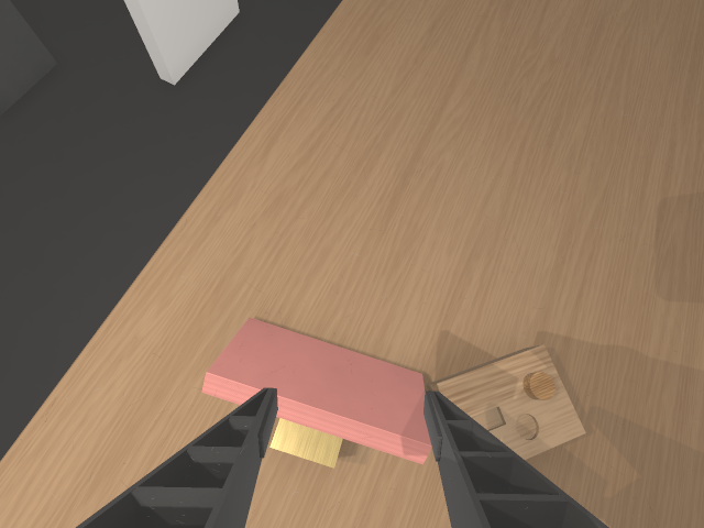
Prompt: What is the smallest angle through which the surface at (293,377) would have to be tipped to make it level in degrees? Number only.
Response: 50

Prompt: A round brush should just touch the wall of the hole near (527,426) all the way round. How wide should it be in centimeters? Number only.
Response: 2.1

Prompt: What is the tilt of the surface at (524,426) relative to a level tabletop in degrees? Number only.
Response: 1

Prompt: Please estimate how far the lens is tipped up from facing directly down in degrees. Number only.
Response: 20

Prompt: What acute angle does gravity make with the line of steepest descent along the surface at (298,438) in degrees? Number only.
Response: 90

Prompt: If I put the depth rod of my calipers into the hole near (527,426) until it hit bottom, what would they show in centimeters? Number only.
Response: 0.4

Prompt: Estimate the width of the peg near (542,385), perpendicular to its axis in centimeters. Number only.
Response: 2.3

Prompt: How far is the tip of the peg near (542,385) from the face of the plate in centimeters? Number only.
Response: 1.1

